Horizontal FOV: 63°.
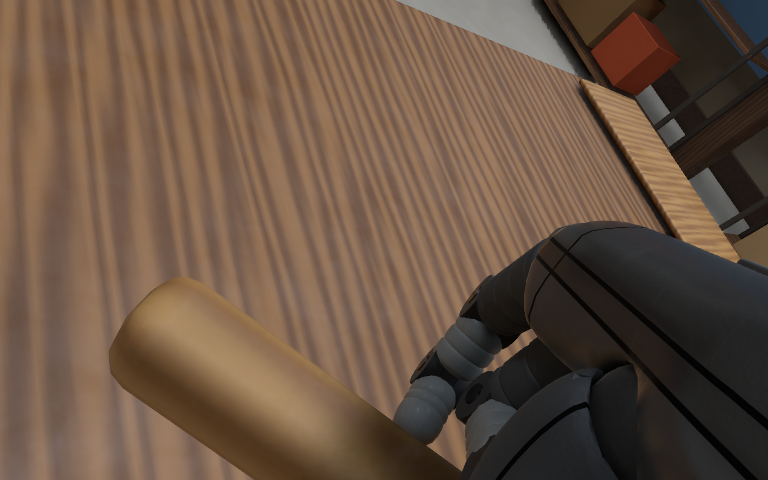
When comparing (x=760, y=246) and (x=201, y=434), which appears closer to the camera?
(x=201, y=434)

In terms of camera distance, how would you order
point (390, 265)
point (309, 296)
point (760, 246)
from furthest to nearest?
point (760, 246), point (390, 265), point (309, 296)

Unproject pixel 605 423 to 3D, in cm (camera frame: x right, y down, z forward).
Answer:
(2.5, 2.1, 7.3)

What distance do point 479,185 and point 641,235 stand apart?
0.726 m

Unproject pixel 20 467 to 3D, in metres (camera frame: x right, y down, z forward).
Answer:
(-0.197, 0.123, 0.342)

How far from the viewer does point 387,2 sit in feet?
3.165

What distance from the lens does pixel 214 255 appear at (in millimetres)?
500

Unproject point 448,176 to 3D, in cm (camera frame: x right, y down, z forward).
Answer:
(8.0, -7.9, 78.3)

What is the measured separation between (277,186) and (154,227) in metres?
0.137

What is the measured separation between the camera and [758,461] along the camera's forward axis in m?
0.054

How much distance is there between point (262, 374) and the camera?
0.421ft

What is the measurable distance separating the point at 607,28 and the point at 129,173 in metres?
3.997

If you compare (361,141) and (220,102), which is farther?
(361,141)

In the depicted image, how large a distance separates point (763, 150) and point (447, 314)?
5.095 metres

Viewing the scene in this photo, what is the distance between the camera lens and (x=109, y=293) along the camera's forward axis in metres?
0.429

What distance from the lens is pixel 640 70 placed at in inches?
150.15

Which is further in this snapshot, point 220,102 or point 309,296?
point 220,102

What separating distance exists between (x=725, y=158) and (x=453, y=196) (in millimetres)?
4516

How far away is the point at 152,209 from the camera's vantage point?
48.9 centimetres

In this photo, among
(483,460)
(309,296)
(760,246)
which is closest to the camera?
(483,460)

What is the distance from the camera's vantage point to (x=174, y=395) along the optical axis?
0.409 ft

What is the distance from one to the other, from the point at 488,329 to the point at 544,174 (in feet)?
2.768

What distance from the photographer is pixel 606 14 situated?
3924mm
